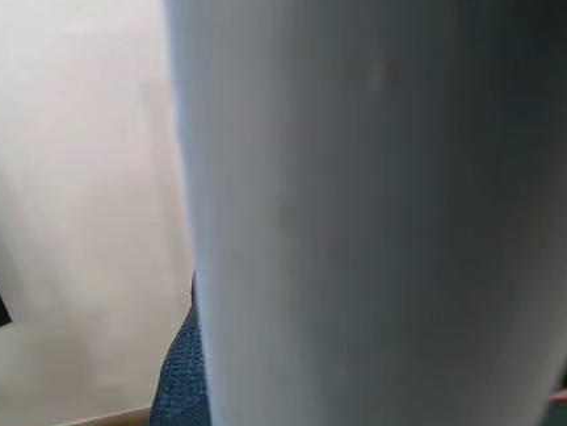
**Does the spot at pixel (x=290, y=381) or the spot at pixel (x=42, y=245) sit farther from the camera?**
the spot at pixel (x=42, y=245)

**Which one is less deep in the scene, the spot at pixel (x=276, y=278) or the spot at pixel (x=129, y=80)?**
the spot at pixel (x=276, y=278)

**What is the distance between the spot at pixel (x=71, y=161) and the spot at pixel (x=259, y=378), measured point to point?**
approximately 0.53 m

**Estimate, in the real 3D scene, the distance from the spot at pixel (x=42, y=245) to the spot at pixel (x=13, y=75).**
approximately 0.20 m

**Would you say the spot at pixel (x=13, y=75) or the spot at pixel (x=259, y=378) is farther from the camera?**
the spot at pixel (x=13, y=75)

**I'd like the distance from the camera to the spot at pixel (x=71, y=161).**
approximately 0.55 m

